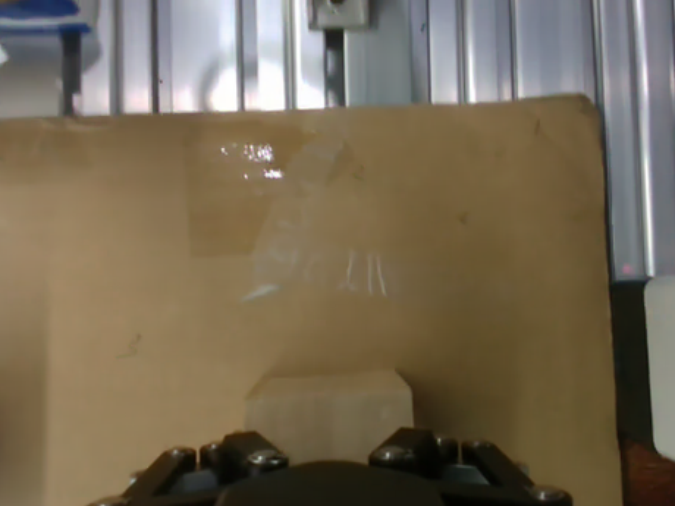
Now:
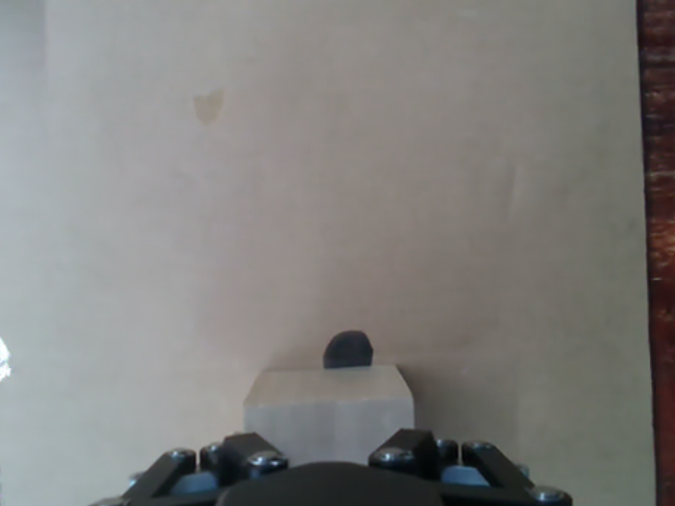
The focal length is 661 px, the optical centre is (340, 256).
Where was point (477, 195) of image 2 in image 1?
out of view
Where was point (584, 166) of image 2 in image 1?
out of view
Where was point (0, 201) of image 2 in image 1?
out of view
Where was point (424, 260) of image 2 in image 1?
out of view
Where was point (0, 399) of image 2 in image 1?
out of view
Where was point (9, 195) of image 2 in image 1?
out of view
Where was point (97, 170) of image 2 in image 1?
out of view
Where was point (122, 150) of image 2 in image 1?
out of view
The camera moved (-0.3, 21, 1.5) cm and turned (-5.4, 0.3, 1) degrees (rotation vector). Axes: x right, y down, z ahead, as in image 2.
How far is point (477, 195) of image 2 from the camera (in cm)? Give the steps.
Same point in image 1: out of view, so can't triangulate
Depth by eye ≈ 29.1 cm
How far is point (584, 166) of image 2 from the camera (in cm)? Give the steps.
Same point in image 1: out of view, so can't triangulate
Depth by eye ≈ 29.2 cm
